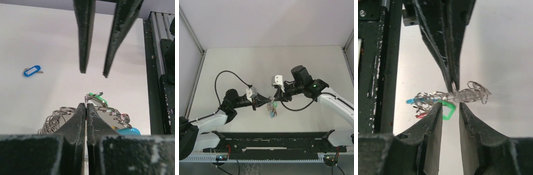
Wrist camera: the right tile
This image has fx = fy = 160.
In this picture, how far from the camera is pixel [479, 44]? About 37.4 cm
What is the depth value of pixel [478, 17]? About 38.7 cm
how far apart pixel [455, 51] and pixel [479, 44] About 24.5 cm
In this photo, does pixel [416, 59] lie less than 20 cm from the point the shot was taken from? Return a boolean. False
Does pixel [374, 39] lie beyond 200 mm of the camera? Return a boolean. True
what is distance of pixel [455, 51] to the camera About 15.1 cm
